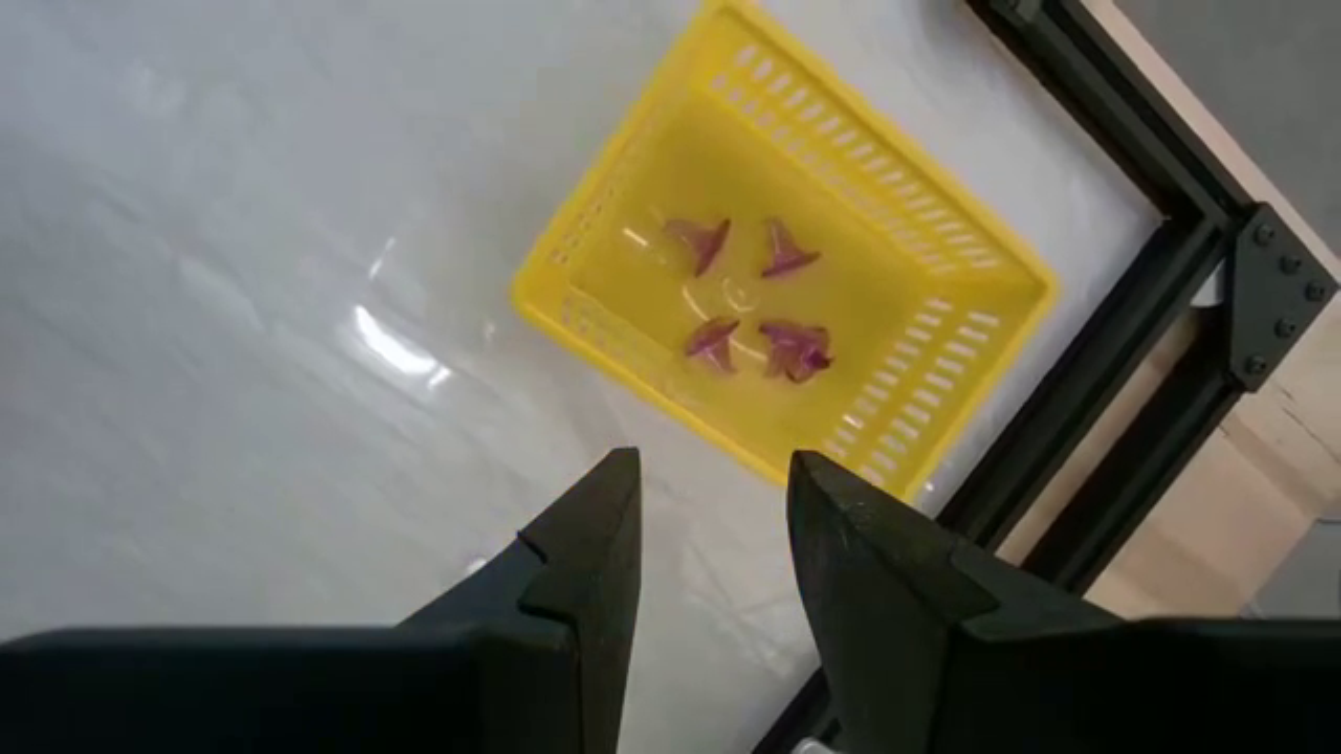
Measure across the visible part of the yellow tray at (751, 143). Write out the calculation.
Real span ≈ 14.9 cm
Opposite edges: (611, 141), (977, 403)
Apparent span = sqrt((977 - 611)^2 + (403 - 141)^2) = 450 px
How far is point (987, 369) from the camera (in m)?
0.232
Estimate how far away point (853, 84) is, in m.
0.261
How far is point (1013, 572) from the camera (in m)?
0.069
